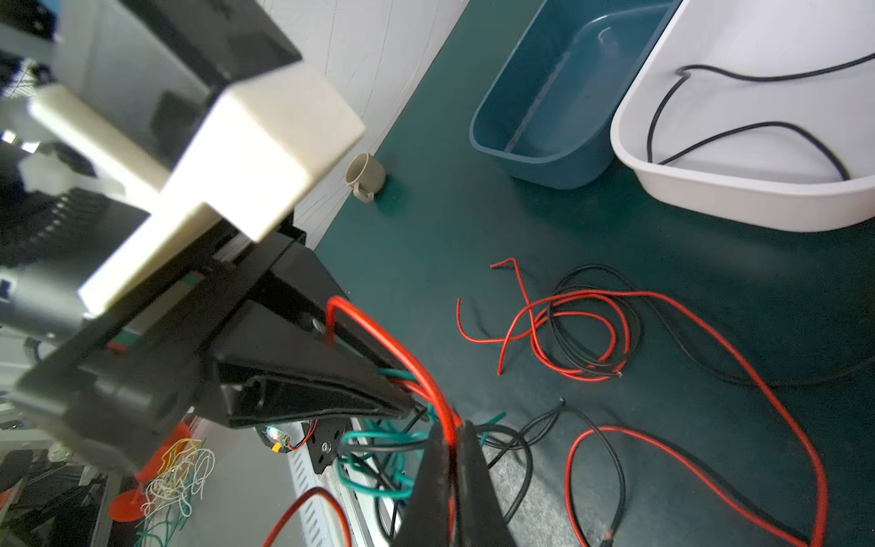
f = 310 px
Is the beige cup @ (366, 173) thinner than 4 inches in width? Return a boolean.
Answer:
true
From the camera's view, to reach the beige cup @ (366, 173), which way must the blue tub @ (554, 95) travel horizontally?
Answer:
left
